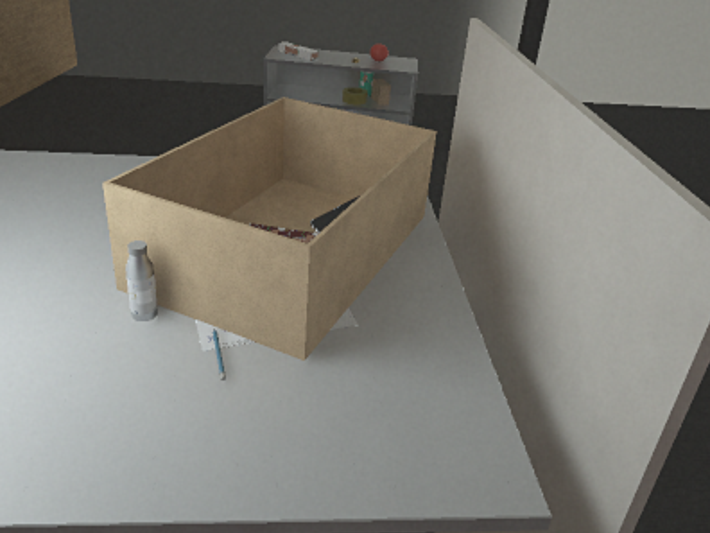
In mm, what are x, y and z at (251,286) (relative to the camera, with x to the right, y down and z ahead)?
(-168, 30, 1022)

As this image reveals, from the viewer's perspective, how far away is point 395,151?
1461 mm

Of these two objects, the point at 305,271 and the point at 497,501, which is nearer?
the point at 497,501

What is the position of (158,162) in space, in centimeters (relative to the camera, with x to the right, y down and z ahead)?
(-36.8, -19.6, 116.5)

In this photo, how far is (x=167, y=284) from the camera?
1.11 m

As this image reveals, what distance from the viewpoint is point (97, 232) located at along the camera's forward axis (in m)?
1.35

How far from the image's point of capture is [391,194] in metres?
1.23

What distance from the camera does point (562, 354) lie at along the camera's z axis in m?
1.02

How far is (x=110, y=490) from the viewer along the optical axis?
0.82 m

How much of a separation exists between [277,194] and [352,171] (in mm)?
197

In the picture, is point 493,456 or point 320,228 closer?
point 493,456

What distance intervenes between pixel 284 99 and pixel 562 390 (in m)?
0.94

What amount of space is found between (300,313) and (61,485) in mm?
398

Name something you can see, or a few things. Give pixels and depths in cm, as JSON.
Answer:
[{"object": "bottle", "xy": [140, 282], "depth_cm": 106.2}]

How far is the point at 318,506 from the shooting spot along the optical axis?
821 millimetres

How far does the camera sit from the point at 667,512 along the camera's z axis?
2.00 meters

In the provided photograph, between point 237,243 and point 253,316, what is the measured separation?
0.14 m

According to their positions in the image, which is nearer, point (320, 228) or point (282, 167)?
point (320, 228)
